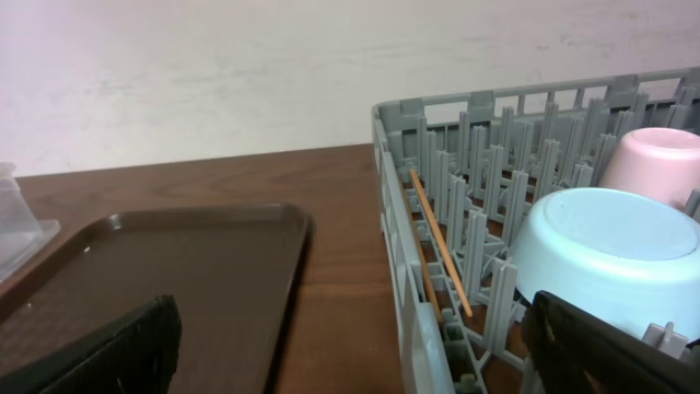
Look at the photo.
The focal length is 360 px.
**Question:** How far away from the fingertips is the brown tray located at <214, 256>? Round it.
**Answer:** around 34 cm

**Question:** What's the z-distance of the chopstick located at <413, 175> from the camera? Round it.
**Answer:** around 47 cm

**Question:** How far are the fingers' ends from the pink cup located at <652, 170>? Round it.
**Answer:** around 30 cm

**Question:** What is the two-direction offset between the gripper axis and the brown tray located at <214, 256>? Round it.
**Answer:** left by 15 cm / down by 15 cm

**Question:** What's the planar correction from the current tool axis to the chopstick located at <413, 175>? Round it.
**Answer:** right by 9 cm / down by 10 cm

